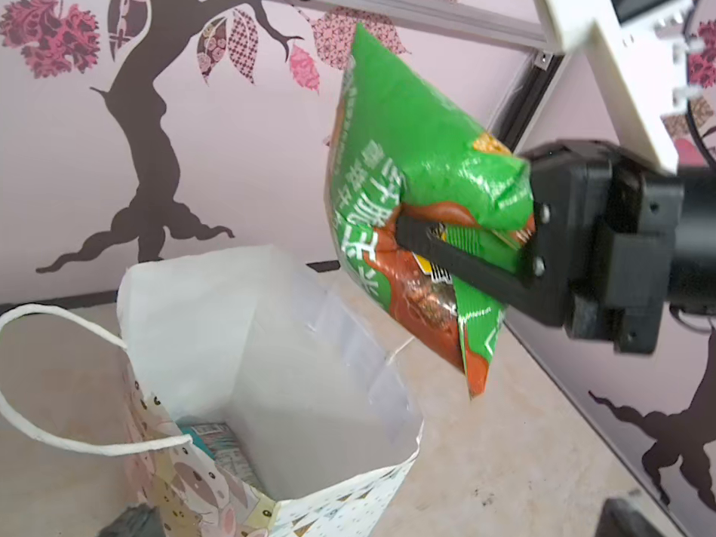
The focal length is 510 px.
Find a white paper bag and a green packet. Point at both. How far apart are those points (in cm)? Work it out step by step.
White paper bag: at (252, 352), depth ≈ 51.1 cm
Green packet: at (413, 154), depth ≈ 19.9 cm
Offset in the image plane ≈ 19.3 cm
Depth offset = 51.1 - 19.9 = 31.2 cm
Distance = √(offset in the image plane² + depth offset²) = √(19.3² + 31.2²) = 36.7 cm
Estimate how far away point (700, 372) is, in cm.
73.7
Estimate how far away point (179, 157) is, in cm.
66.0
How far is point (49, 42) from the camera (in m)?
0.504
